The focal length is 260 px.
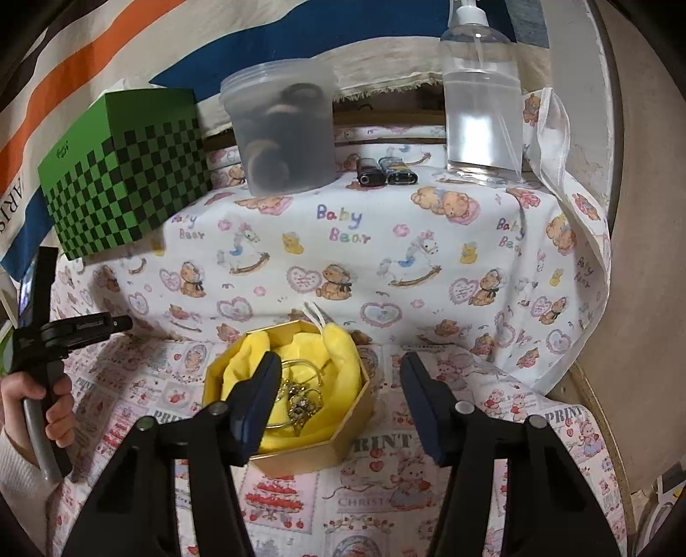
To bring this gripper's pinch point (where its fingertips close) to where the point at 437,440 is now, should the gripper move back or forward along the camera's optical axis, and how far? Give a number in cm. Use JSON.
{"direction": "back", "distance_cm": 6.1}

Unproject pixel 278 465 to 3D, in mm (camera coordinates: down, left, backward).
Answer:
(108, 38, -131)

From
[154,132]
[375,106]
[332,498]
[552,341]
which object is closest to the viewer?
[332,498]

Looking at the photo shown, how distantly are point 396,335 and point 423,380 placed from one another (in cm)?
14.7

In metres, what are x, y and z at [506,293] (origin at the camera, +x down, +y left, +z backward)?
(0.004, -0.143, -0.194)

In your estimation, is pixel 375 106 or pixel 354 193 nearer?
pixel 354 193

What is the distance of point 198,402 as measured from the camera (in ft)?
0.645

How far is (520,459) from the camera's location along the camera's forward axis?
55 millimetres

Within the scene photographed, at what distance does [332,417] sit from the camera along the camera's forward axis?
0.154 metres

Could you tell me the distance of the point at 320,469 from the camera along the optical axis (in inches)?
5.77

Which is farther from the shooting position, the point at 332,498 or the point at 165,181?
the point at 165,181

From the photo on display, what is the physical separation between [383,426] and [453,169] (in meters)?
0.224

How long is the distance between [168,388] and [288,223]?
0.666 ft

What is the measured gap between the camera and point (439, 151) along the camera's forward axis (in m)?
0.233

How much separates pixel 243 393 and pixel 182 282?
0.181 meters

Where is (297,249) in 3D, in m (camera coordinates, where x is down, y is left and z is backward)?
(-0.030, 0.032, -0.191)

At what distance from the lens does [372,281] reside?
0.651ft

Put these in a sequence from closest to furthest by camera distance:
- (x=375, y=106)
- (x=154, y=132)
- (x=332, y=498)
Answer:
(x=332, y=498), (x=154, y=132), (x=375, y=106)

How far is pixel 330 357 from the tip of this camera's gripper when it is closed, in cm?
6.3

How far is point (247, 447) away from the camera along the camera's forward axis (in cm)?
6.4

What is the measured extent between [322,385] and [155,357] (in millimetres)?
213

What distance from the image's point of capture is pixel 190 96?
19.4 cm

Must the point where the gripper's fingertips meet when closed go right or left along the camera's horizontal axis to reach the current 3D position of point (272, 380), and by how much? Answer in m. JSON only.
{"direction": "left", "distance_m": 0.028}

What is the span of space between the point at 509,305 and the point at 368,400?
140mm

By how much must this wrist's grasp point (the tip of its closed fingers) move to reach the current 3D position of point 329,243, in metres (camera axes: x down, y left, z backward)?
(-0.069, 0.009, -0.053)

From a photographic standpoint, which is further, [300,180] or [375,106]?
[375,106]

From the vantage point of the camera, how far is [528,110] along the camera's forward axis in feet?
0.495
